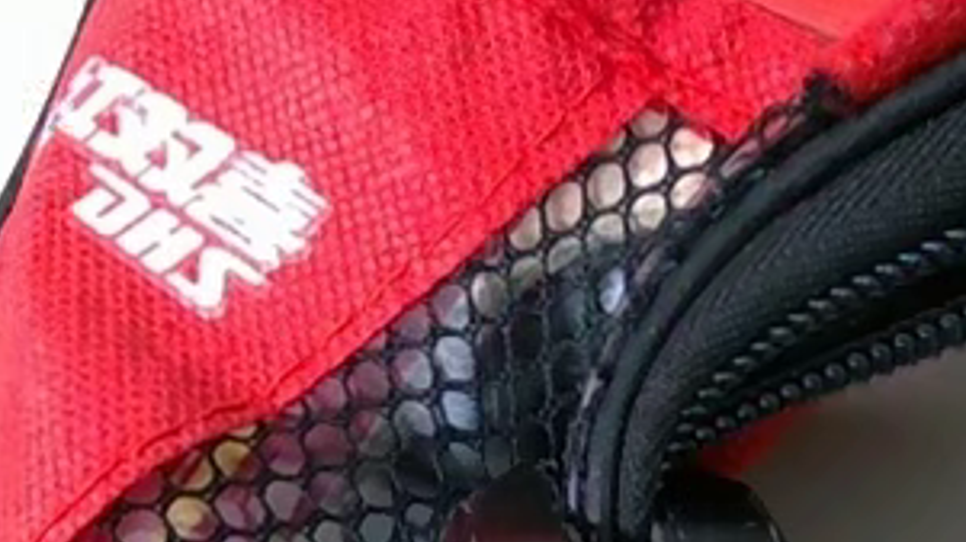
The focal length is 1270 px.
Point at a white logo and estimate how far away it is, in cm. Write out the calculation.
Pixel: (210, 213)
Endpoints: (127, 256), (214, 125)
Apparent size = √((214 - 127)² + (256 - 125)²) = 157 px
Physical size ≈ 1.4 cm
Distance from the camera = focal length · physical size / apparent size = 1270 · 1.4 / 157 = 11.3 cm
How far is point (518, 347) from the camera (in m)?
0.099
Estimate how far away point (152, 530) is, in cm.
10.2
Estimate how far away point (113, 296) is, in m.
0.111
